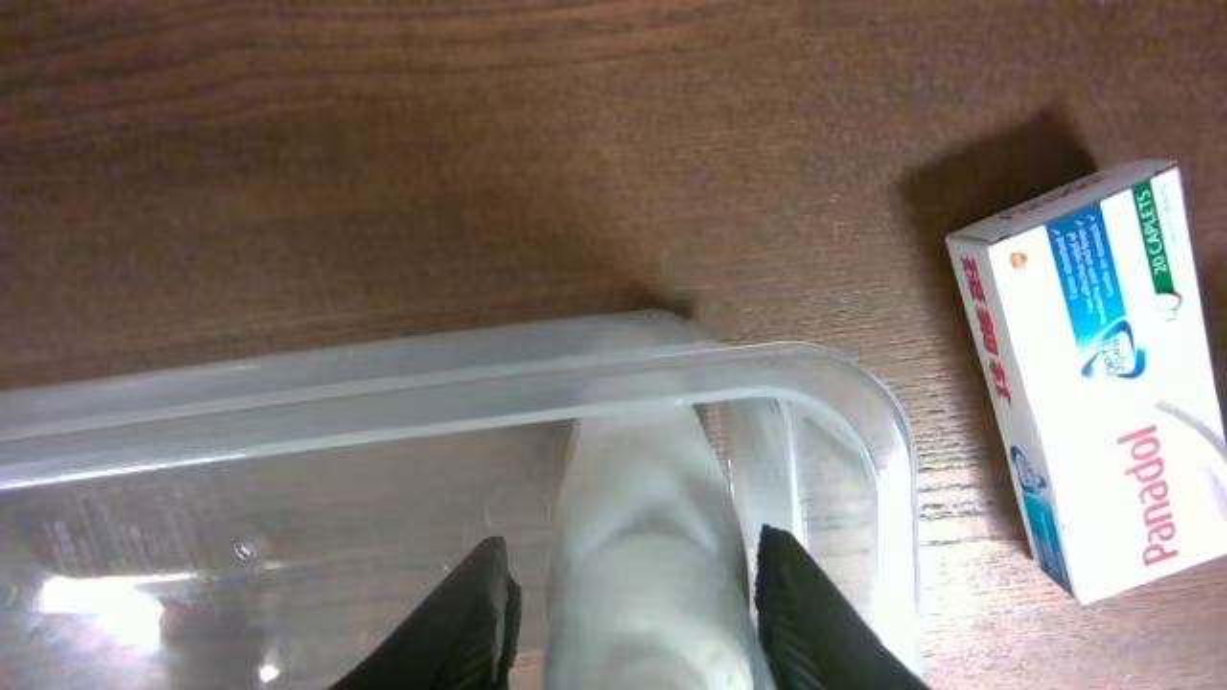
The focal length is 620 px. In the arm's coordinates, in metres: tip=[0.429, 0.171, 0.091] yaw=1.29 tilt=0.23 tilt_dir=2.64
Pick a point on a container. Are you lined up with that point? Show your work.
Container: pixel (250, 499)
Spot straight below the gripper: (606, 571)
Gap right in the image ≈ -0.107 m
Gap up in the image ≈ -0.034 m (measured parallel to the ground, though from here the point appears above the landing spot)
Image right, in the arm's axes = (cos(yaw), sin(yaw)) = (cos(1.29), sin(1.29)) = (0.277, 0.961)
Image up, in the arm's axes = (-sin(yaw), cos(yaw)) = (-0.961, 0.277)
Move = gap right × image right + gap up × image up = -0.107 × (0.277, 0.961) + (-0.034) × (-0.961, 0.277) = (0.003, -0.112) m
Target = tip + move = (0.429, 0.171) + (0.003, -0.112) = (0.432, 0.059) m
Length of the move = √(0.003² + (-0.112)²) = 0.112 m
Lined up (within 0.02 m)? 0.112 ≥ 0.02, so no
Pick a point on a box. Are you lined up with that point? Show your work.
Box: pixel (1076, 275)
Spot straight below the gripper: (606, 571)
Gap right in the image ≈ 0.127 m
Gap up in the image ≈ 0.039 m
Image right, in the arm's axes = (cos(yaw), sin(yaw)) = (cos(1.29), sin(1.29)) = (0.277, 0.961)
Image up, in the arm's axes = (-sin(yaw), cos(yaw)) = (-0.961, 0.277)
Move = gap right × image right + gap up × image up = 0.127 × (0.277, 0.961) + 0.039 × (-0.961, 0.277) = (-0.002, 0.133) m
Target = tip + move = (0.429, 0.171) + (-0.002, 0.133) = (0.427, 0.304) m
Length of the move = √((-0.002)² + 0.133²) = 0.133 m
Lined up (within 0.02 m)? 0.133 ≥ 0.02, so no
